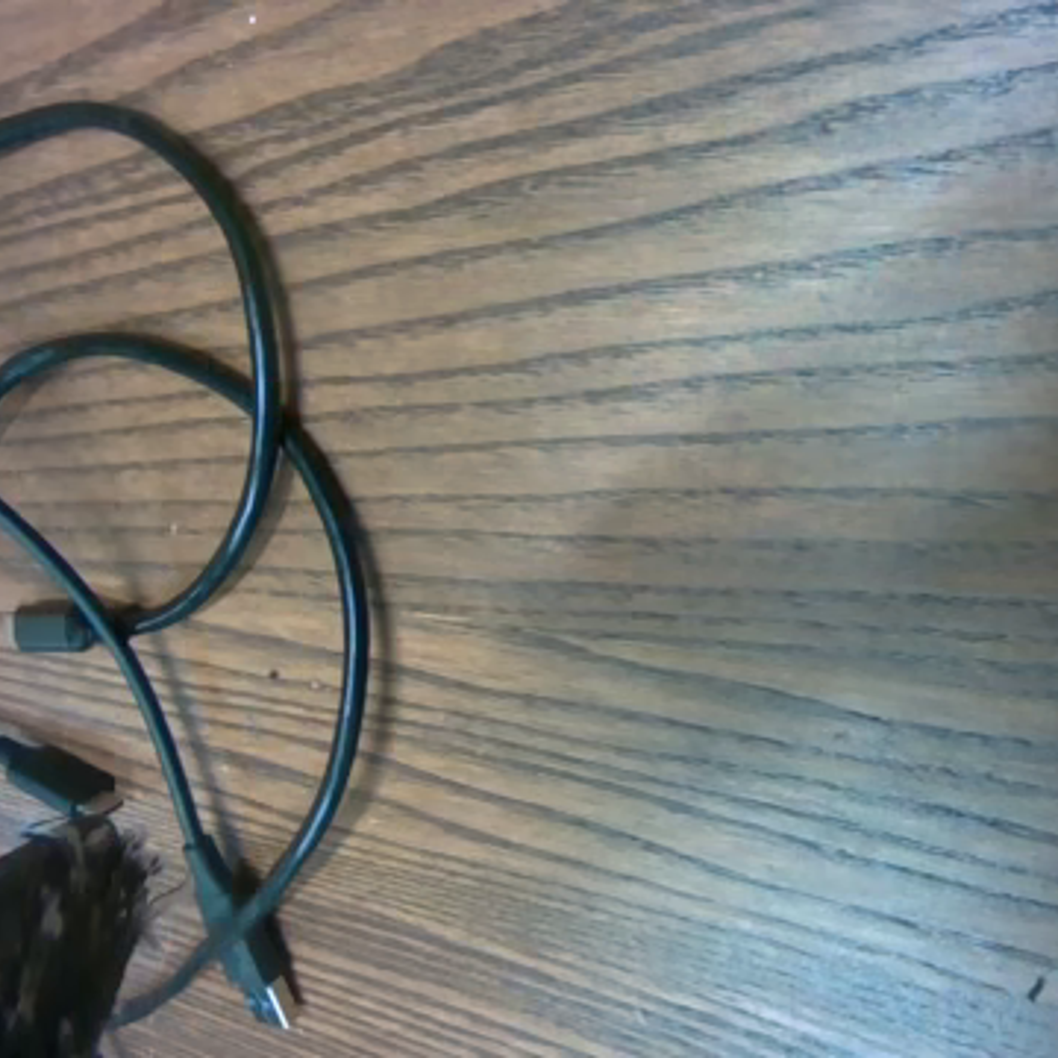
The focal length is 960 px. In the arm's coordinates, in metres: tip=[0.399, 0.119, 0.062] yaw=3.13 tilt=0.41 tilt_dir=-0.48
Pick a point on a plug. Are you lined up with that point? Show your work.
Plug: pixel (257, 959)
Where the gripper would land: (778, 642)
Error right in the picture ≈ -0.116 m
Error up in the picture ≈ -0.094 m
Picture right, in the arm's axes = (cos(yaw), sin(yaw)) = (cos(3.13), sin(3.13)) = (-1.000, 0.012)
Picture up, in the arm's axes = (-sin(yaw), cos(yaw)) = (-0.012, -1.000)
Move = error right · picture right + error up · picture up = -0.116 · (-1.000, 0.012) + (-0.094) · (-0.012, -1.000) = (0.117, 0.093) m
Goal = tip + move = (0.399, 0.119) + (0.117, 0.093) = (0.516, 0.212) m
Length of the move = √(0.117² + 0.093²) = 0.149 m
Lined up (within 0.02 m)? 0.149 ≥ 0.02, so no
